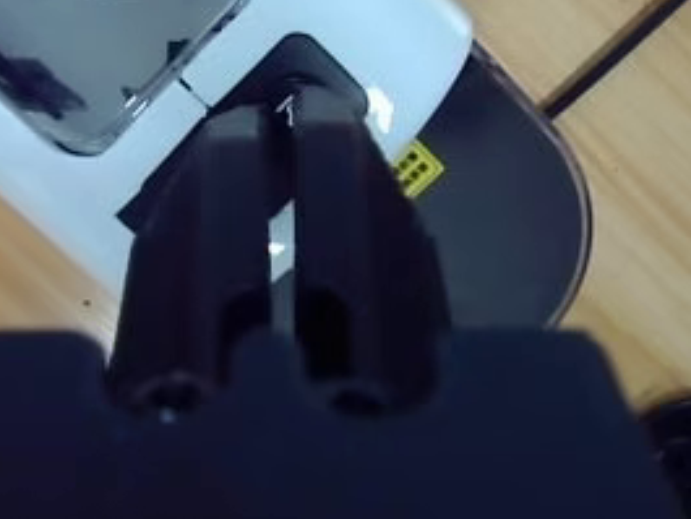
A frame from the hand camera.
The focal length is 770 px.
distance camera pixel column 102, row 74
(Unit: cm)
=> Estimated at 12.9 cm.
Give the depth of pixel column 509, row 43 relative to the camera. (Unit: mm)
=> It's about 355 mm away.
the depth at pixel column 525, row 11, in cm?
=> About 35.2 cm.
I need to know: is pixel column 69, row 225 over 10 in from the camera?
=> nope
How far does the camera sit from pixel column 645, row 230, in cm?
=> Close to 38.6 cm.
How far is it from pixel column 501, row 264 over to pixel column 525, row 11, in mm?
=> Approximately 193 mm.
